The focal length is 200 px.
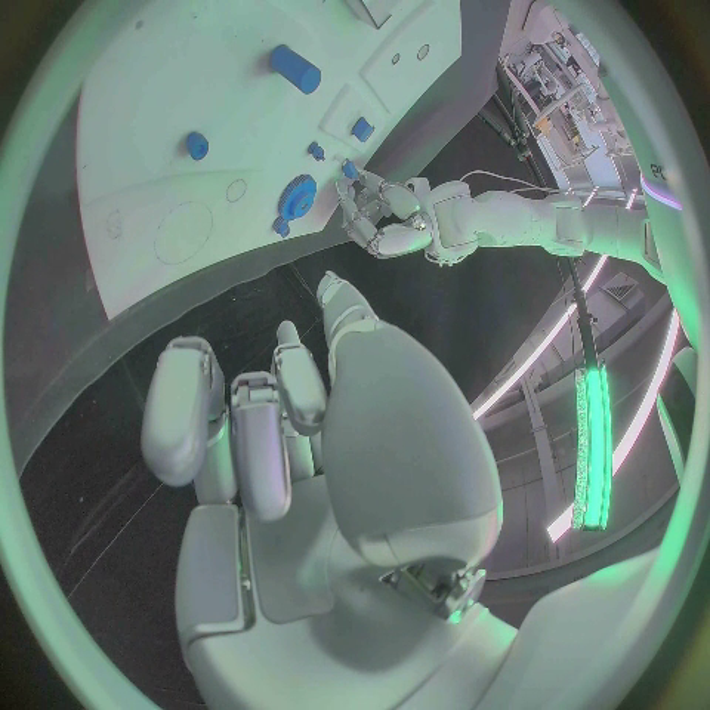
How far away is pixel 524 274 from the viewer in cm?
89.9

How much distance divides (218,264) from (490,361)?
138.8 centimetres

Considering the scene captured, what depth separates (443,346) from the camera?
109.5 cm

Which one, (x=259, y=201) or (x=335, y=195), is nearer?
(x=259, y=201)

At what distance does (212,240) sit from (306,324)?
82.2 centimetres

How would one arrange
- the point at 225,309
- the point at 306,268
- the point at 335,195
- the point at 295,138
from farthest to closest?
the point at 306,268 > the point at 225,309 > the point at 335,195 > the point at 295,138

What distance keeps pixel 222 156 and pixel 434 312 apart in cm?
109.3

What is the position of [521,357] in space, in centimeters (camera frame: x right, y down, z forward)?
(212.5, 1.9, 193.0)

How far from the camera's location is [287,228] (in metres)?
0.267

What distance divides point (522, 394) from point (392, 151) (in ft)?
9.461

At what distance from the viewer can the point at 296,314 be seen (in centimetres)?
98.1

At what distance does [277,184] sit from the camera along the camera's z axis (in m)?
0.203

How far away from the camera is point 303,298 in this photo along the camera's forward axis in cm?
104.4

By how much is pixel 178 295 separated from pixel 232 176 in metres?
0.139

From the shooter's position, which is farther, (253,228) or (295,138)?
(253,228)

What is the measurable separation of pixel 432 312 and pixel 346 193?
883 millimetres

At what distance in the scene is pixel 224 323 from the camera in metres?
0.730

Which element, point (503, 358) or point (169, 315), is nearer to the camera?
point (169, 315)

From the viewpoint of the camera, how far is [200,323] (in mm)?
663

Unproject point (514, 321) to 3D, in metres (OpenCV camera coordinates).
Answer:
(1.035, -0.168, 0.999)

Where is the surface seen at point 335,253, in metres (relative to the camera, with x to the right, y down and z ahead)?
(-0.070, -0.417, 0.980)

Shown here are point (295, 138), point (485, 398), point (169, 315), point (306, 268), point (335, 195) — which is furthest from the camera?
point (485, 398)

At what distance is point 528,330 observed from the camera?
1.004 metres
